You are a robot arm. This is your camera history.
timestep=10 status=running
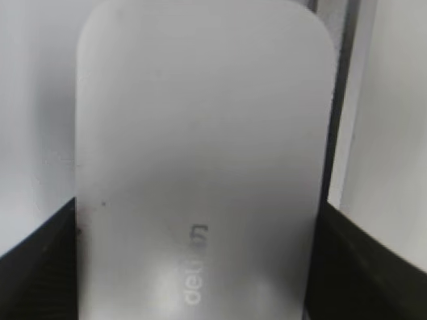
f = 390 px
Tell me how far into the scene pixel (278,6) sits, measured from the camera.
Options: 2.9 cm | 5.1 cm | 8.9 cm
8.9 cm
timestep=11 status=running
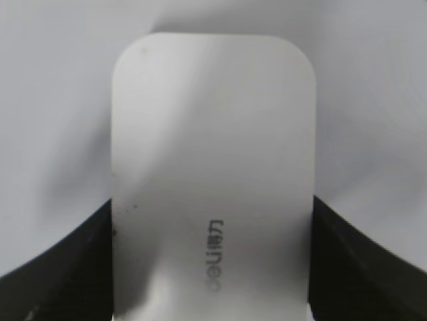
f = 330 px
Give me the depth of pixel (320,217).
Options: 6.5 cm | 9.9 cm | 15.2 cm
9.9 cm
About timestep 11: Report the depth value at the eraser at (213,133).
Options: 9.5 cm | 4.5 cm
9.5 cm
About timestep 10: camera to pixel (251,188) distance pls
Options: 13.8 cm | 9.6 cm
9.6 cm
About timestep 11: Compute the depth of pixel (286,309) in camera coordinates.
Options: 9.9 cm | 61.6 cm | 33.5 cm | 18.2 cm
9.9 cm
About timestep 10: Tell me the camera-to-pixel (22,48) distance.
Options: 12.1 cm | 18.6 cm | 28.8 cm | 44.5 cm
12.1 cm
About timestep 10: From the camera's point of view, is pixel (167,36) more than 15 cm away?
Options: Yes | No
No
